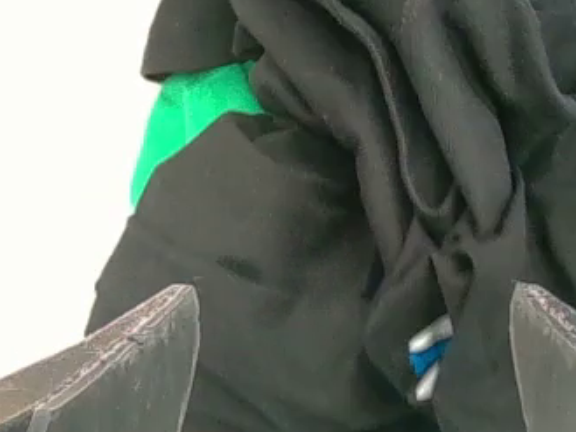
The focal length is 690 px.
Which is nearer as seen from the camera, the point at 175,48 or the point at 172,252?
the point at 172,252

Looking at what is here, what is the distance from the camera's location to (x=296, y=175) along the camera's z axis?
0.228 meters

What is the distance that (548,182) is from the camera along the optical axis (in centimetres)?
23.0

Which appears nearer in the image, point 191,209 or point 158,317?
point 158,317

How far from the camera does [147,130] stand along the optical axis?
33.0 centimetres

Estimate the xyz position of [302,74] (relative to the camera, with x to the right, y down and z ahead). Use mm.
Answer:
(5, -47, 231)

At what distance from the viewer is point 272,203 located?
0.745 ft

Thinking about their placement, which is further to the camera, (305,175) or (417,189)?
(305,175)

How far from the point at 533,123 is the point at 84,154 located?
1.006ft

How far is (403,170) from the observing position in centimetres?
20.6

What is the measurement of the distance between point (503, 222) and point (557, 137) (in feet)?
0.159

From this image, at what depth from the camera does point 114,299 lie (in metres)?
0.247

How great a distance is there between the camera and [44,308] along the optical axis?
16.06 inches

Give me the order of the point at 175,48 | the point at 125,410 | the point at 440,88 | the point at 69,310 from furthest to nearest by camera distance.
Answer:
the point at 69,310
the point at 175,48
the point at 440,88
the point at 125,410

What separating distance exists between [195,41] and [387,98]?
124mm

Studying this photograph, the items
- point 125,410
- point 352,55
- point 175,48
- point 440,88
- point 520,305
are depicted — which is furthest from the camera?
point 175,48

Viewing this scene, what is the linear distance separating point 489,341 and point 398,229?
0.140 feet

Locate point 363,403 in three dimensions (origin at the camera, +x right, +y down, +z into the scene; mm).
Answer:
(24, 59, 216)

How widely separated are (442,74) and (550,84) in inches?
1.44

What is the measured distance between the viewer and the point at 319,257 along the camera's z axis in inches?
8.82

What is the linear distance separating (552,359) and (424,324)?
90mm

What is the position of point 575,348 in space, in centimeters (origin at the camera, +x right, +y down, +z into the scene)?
(4.5, 2.1, 10.3)

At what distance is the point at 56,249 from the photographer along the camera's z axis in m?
0.422
